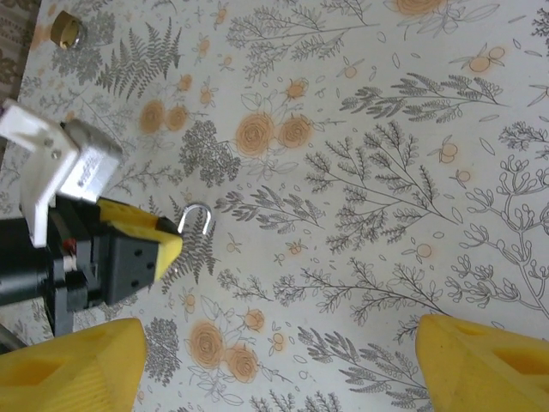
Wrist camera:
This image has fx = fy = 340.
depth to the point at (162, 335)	32.7 centimeters.
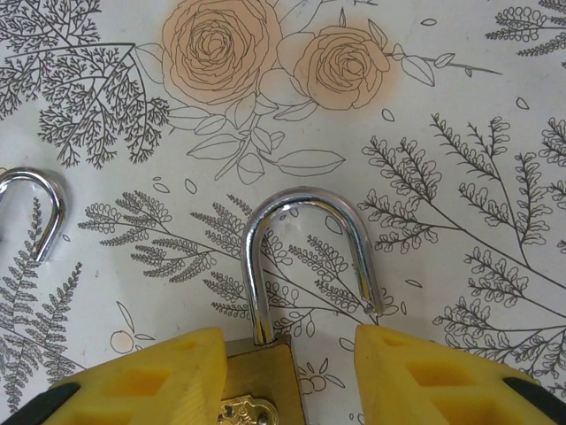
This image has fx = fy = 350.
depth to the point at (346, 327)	10.6 centimeters.
